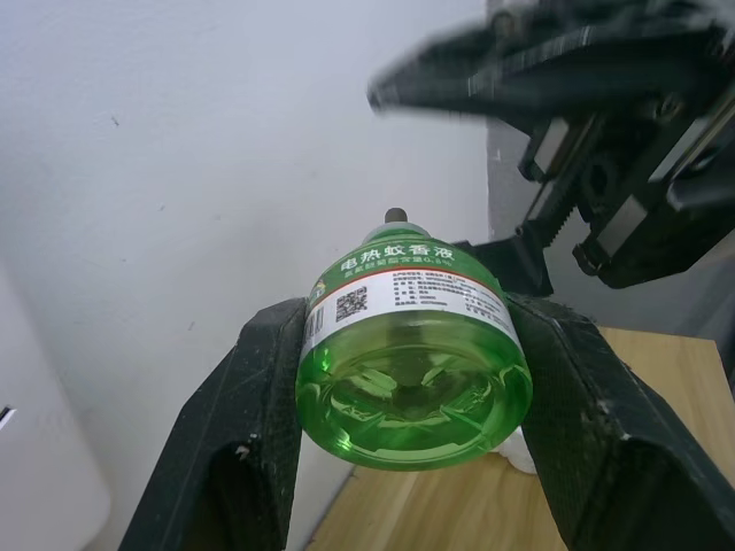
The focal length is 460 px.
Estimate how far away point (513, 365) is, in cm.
7.3
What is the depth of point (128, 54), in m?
0.190
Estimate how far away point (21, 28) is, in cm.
15.6
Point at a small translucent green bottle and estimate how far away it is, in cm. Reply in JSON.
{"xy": [415, 366], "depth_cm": 7.4}
